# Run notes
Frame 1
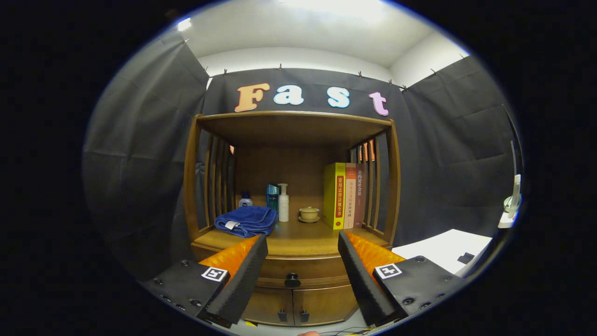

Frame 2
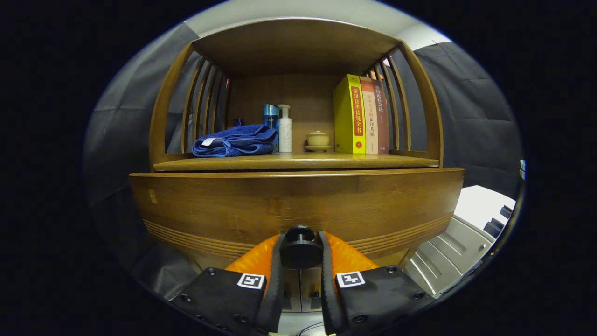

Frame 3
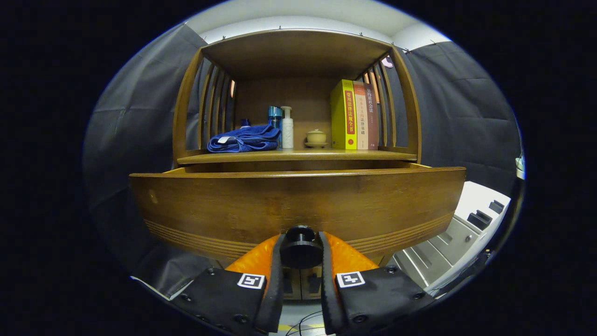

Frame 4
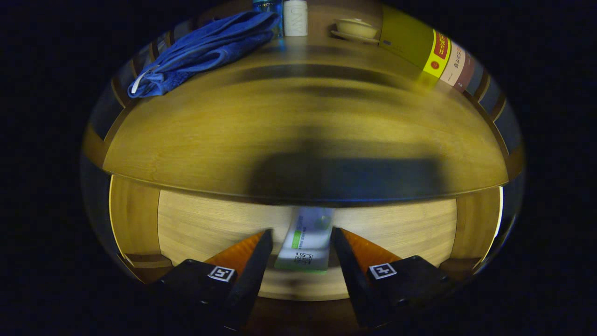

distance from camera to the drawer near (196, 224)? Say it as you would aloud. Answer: Fourteen centimetres
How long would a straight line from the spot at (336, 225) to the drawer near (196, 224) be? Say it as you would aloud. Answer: Seventeen centimetres
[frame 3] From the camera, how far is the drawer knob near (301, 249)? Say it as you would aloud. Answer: Ten centimetres
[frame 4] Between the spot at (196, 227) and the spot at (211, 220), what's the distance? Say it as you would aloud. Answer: Three centimetres
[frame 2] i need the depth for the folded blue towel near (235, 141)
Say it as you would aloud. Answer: Twenty-eight centimetres
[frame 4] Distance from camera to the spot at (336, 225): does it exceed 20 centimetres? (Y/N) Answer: N
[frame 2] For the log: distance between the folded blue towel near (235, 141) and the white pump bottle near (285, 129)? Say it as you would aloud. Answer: Twenty-four centimetres
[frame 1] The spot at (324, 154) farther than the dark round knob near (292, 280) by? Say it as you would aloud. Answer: Forty-three centimetres
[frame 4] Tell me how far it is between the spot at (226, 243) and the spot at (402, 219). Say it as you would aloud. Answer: Twenty centimetres
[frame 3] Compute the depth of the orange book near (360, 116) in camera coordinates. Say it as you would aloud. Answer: Forty-four centimetres
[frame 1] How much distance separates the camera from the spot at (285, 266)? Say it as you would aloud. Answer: Thirty-one centimetres
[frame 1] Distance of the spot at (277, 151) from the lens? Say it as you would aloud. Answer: Seventy centimetres
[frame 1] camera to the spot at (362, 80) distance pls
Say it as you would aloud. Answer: One hundred seventeen centimetres
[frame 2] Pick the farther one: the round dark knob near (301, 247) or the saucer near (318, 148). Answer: The saucer
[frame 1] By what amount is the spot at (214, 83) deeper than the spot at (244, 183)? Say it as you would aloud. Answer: Twenty-nine centimetres
